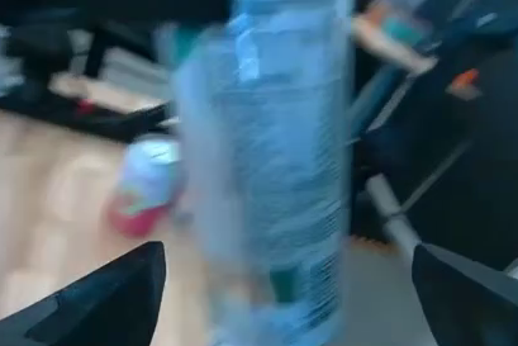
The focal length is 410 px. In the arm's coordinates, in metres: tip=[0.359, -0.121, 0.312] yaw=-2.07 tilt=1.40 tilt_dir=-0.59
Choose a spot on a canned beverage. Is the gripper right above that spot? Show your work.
Canned beverage: at (146, 190)
Where the gripper would land: below the image
Gap right in the image: about -0.039 m
Gap up in the image: about 0.327 m
Image right, in the arm's axes = (cos(yaw), sin(yaw)) = (cos(-2.07), sin(-2.07)) = (-0.479, -0.878)
Image up, in the arm's axes = (-sin(yaw), cos(yaw)) = (0.878, -0.479)
Move = gap right * image right + gap up * image up = -0.039 * (-0.479, -0.878) + 0.327 * (0.878, -0.479) = (0.306, -0.122) m
Goal = tip + move = (0.359, -0.121) + (0.306, -0.122) = (0.665, -0.243) m
Distance to move = sqrt(0.306^2 + (-0.122)^2) = 0.329 m
Lined up (within 0.02 m)? 0.329 >= 0.02, so no
